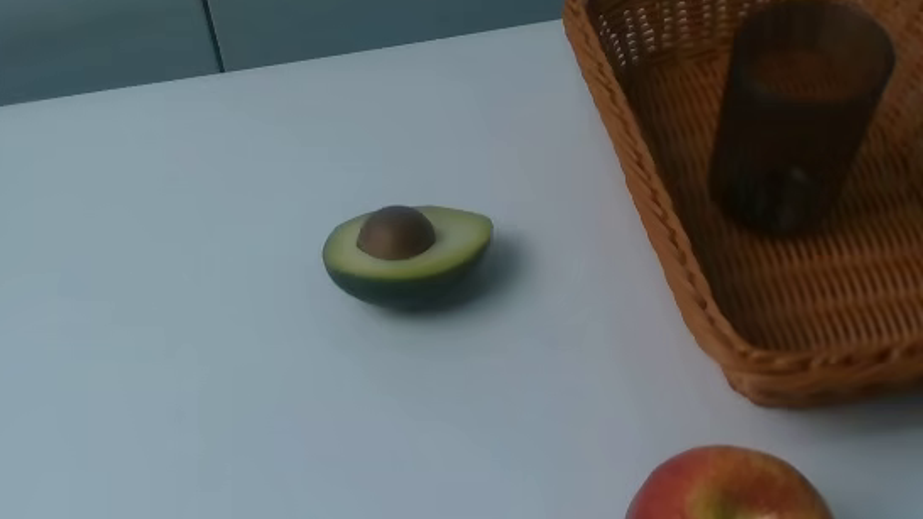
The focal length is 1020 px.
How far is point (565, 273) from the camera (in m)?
0.544
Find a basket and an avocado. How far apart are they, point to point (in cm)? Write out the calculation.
Basket: at (808, 320), depth ≈ 49.4 cm
Avocado: at (394, 256), depth ≈ 50.3 cm
Offset in the image plane ≈ 20.1 cm
Depth offset = 50.3 - 49.4 = 0.9 cm
Straight-line distance = sqrt(offset in the image plane^2 + depth offset^2) = sqrt(20.1^2 + 0.9^2) = 20.1 cm
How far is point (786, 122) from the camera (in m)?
0.459
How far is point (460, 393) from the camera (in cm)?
50.1
